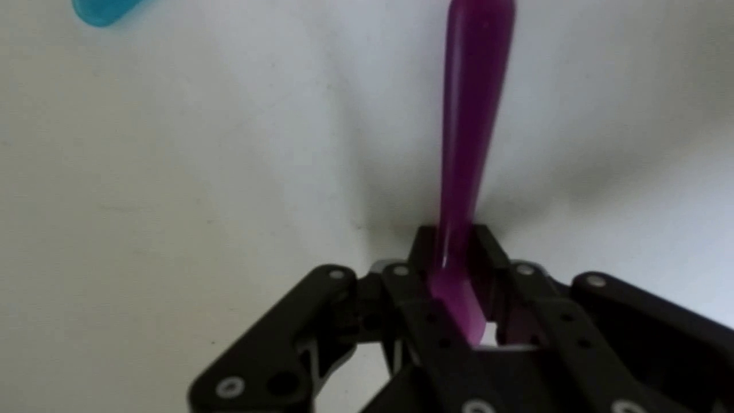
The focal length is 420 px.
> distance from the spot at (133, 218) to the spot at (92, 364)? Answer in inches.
2.7 in
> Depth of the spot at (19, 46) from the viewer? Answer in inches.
5.0 in
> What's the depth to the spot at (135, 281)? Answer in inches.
6.3 in
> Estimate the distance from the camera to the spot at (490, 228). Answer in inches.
6.7 in
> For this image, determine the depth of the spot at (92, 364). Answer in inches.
6.7 in
